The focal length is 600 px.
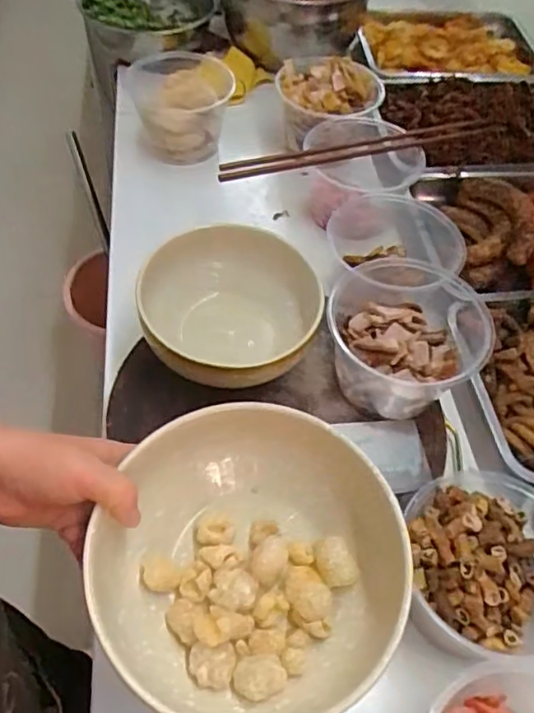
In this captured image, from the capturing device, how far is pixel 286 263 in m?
0.71

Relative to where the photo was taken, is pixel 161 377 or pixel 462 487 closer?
pixel 462 487

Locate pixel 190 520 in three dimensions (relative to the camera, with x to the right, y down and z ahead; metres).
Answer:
(-0.058, 0.124, 0.448)

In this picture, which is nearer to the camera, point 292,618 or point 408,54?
point 292,618

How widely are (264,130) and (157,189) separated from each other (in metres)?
0.21

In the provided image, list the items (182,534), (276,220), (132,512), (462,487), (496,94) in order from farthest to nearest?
(496,94) > (276,220) > (462,487) > (182,534) > (132,512)

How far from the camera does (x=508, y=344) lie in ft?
2.53

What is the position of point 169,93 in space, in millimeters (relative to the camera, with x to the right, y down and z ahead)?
(-155, -414, 952)

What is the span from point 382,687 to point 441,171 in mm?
742

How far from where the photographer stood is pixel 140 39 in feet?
3.65

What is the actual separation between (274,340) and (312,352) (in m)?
0.05

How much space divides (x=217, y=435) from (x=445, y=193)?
2.246 feet

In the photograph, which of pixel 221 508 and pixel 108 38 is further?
pixel 108 38

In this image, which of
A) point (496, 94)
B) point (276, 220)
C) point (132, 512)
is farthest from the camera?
point (496, 94)

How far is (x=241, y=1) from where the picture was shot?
3.417 ft

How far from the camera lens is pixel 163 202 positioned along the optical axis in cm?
106.8

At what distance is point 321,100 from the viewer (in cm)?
92.5

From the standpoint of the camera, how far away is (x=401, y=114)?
1.07 m

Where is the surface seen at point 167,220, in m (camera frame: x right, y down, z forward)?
(-0.181, -0.247, 1.094)

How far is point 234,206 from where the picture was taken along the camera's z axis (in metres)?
1.00

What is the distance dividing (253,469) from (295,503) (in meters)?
0.04

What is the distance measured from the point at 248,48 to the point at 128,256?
0.47 meters

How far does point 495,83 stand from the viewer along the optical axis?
3.745 feet
